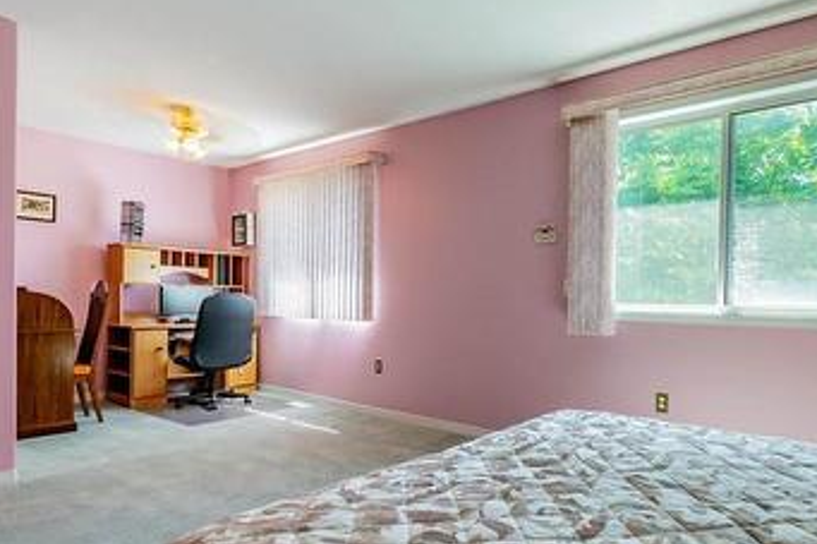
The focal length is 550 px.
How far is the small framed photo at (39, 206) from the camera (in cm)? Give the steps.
Endpoints: (15, 206), (57, 206)
True span ≈ 35.7 cm
Span in pixels = 57 − 15 = 42 px
Depth = focal length × true span ÷ span in pixels = 550 × 35.7 ÷ 42 = 467.5 cm
